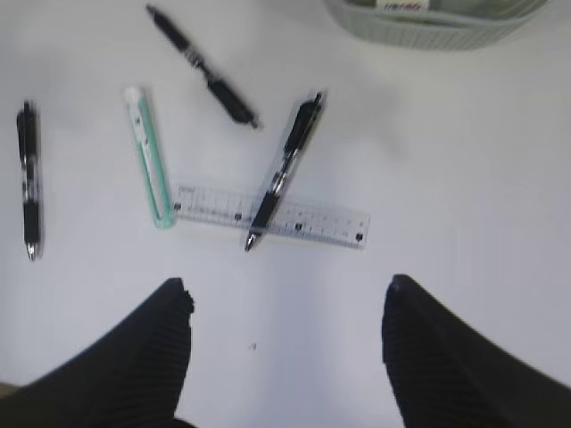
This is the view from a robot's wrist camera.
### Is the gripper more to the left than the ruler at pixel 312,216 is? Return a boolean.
True

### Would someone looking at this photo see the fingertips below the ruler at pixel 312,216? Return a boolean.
True

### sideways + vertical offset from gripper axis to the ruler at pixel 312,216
Right: 3cm, then down: 9cm

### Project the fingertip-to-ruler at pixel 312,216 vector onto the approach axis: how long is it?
22cm

